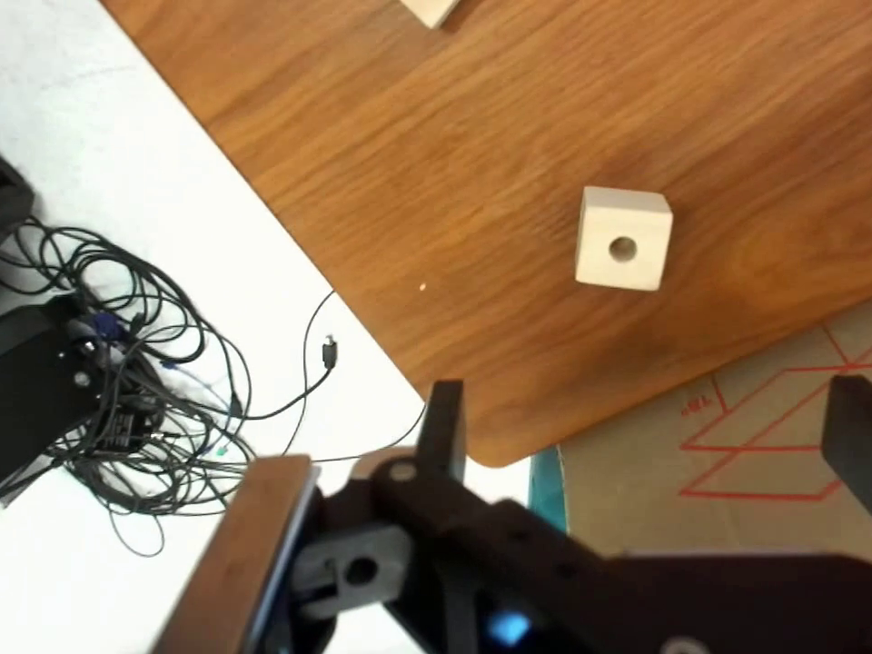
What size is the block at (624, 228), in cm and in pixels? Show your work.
True span ≈ 3.5 cm
Edge pixels: (618, 287), (629, 191)
Span in the image = sqrt((629 - 618)^2 + (287 - 191)^2) = 97 px
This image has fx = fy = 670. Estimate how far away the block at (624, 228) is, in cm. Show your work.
Distance from the camera = focal length * true span / span in the image = 670 * 3.5 / 97 = 24.2 cm
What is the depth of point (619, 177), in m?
0.253
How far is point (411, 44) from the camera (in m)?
0.238
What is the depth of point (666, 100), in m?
0.239
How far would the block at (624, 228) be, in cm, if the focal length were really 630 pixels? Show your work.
Distance from the camera = focal length * true span / span in the image = 630 * 3.5 / 97 = 22.7 cm
